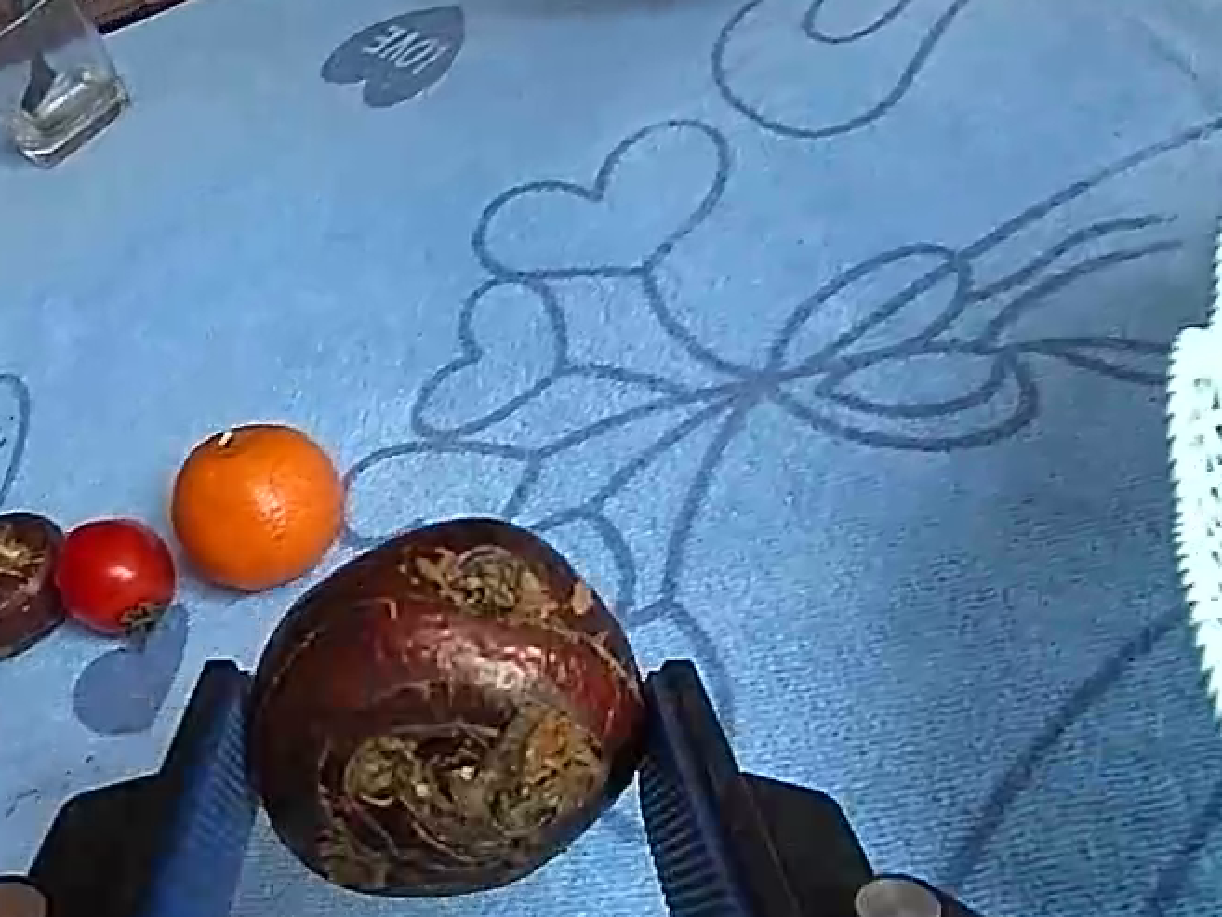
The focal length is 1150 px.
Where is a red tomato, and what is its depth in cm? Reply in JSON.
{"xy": [116, 570], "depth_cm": 26.1}
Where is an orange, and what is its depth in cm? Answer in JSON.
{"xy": [261, 503], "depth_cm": 25.1}
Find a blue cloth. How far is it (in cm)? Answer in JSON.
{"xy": [787, 292], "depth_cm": 26.6}
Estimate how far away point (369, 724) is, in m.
0.105
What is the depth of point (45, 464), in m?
0.334
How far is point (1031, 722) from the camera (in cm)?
17.2
